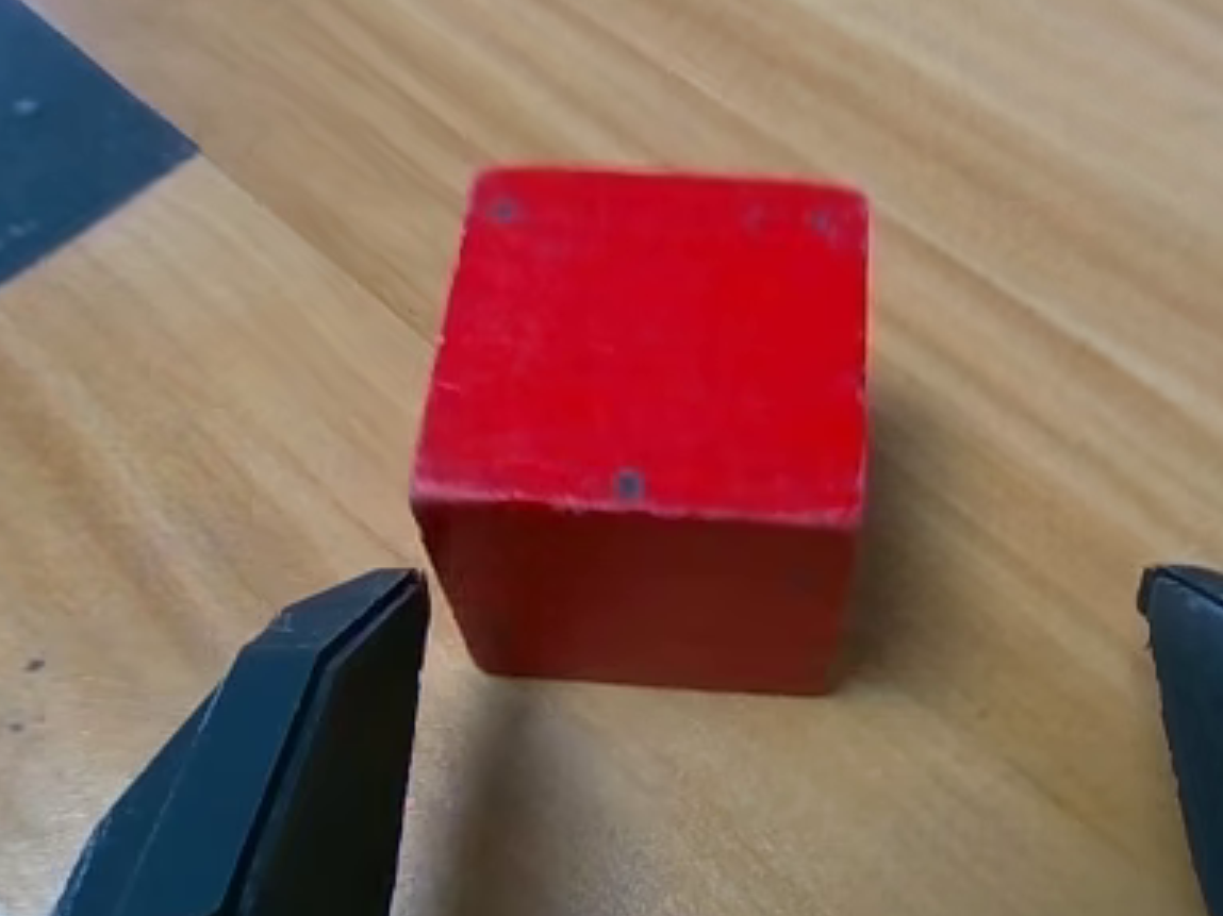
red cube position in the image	643,378
